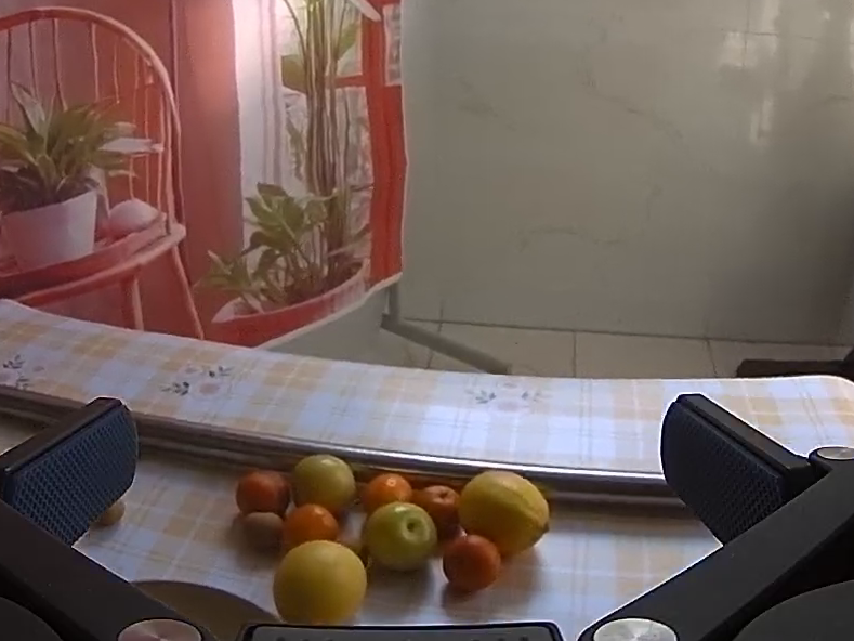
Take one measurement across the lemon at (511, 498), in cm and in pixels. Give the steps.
True size ~ 4.8 cm
Edges: (486, 537), (526, 477)
Size in pixels = sqrt((526 - 486)**2 + (537 - 477)**2) = 72 px
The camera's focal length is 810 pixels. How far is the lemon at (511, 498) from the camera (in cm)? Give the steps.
Distance from the camera = focal length * true size / size in pixels = 810 * 4.8 / 72 = 54.0 cm
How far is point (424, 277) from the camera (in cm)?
175.7
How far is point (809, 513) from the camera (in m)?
0.07
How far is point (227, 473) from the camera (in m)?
0.60
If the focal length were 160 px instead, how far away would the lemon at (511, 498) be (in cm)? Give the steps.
Distance from the camera = focal length * true size / size in pixels = 160 * 4.8 / 72 = 10.7 cm
